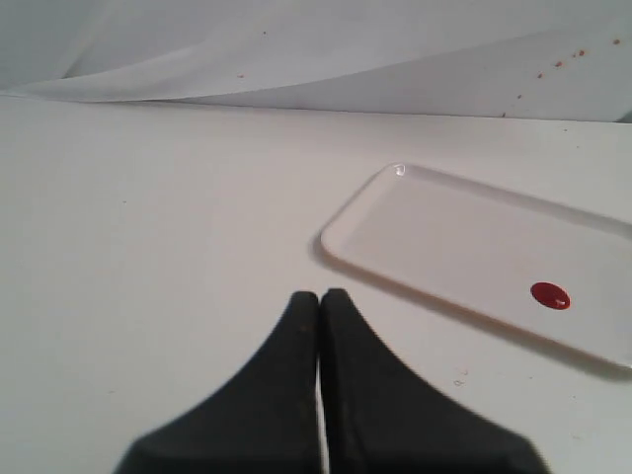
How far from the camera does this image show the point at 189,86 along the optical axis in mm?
648

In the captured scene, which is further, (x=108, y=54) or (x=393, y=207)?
(x=108, y=54)

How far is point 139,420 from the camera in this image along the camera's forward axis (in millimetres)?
283

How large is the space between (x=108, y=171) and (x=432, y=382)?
1.273 feet

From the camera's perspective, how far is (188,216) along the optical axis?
45.0 centimetres

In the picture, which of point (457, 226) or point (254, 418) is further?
point (457, 226)

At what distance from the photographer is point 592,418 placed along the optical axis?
29.0cm

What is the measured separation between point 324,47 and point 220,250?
1.036ft

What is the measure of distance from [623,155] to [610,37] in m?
0.140

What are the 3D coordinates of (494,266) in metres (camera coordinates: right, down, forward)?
(0.147, 0.042, 0.399)

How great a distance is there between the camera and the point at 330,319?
0.346ft

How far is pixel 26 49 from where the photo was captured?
633 millimetres

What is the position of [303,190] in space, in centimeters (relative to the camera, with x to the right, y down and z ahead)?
(-1.1, -2.5, 49.2)

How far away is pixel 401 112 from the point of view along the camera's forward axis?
2.130ft

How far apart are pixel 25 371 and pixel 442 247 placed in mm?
320

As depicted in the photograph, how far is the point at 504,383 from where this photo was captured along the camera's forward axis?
308 millimetres

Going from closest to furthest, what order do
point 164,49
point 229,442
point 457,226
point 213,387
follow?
point 229,442
point 213,387
point 457,226
point 164,49

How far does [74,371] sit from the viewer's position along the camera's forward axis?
30.9cm

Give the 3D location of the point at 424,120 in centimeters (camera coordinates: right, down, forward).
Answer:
(14.3, -12.2, 63.4)

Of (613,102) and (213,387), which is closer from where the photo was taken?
(213,387)

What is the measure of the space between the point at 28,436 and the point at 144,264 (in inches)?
5.88

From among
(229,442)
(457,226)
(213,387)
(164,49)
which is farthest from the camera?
(164,49)

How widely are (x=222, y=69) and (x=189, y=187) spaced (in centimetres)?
21.0
